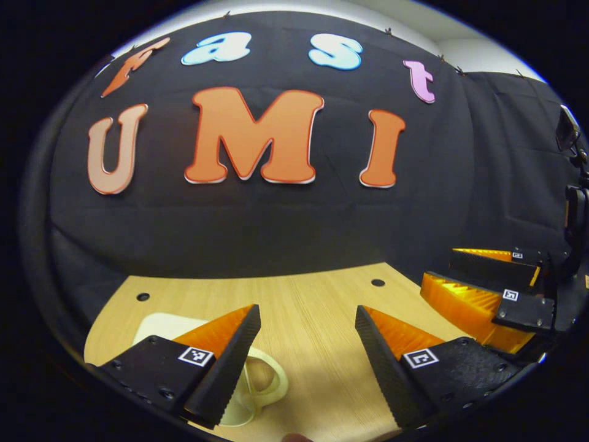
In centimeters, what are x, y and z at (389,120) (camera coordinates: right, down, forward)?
(31.7, -39.6, 53.5)

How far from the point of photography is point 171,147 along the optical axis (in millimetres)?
452

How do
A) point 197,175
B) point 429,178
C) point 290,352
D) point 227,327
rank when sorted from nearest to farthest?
1. point 227,327
2. point 290,352
3. point 197,175
4. point 429,178

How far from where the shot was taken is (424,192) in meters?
0.633

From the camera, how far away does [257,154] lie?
0.510m

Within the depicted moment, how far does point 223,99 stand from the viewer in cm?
42.8

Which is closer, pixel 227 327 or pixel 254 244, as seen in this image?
pixel 227 327

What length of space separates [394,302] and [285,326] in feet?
1.193

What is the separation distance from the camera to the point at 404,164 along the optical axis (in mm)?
607

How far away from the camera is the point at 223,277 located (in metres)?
0.667

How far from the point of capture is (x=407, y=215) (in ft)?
2.254

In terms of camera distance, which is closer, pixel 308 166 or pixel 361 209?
pixel 308 166

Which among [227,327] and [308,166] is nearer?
[227,327]

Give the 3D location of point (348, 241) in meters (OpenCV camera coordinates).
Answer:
(0.200, 0.086, 0.701)

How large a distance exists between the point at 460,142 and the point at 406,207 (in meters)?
0.395

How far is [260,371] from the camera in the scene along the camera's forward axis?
294 millimetres

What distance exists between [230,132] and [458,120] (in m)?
0.835

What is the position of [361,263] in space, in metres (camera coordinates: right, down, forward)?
(0.271, 0.199, 0.755)

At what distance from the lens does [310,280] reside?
0.698 meters

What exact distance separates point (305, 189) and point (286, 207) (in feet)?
0.283

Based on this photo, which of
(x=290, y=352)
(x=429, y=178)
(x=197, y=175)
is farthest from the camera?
(x=429, y=178)

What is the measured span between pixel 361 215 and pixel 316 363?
54.2cm

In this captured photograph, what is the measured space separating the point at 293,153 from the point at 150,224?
0.526 meters
